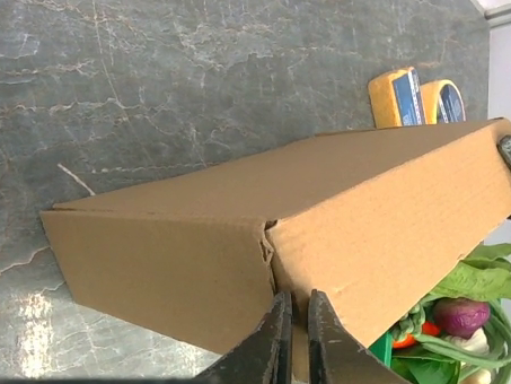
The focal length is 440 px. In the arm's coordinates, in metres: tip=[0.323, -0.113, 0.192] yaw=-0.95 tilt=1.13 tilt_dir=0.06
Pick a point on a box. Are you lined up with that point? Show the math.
Box: at (362, 216)
Spot straight below the gripper: (241, 296)
Gap right in the picture ~ 0.039 m
Gap up in the picture ~ 0.030 m
Picture right, in the arm's axes = (cos(yaw), sin(yaw)) = (cos(-0.95), sin(-0.95)) = (0.582, -0.813)
Picture up, in the arm's axes = (-sin(yaw), cos(yaw)) = (0.813, 0.582)
Move = gap right * picture right + gap up * picture up = 0.039 * (0.582, -0.813) + 0.030 * (0.813, 0.582) = (0.047, -0.014) m
Target = tip + move = (0.323, -0.113) + (0.047, -0.014) = (0.370, -0.127) m
Distance to move = sqrt(0.047**2 + (-0.014)**2) = 0.049 m
Lined up (within 0.02 m)? 0.049 >= 0.02, so no
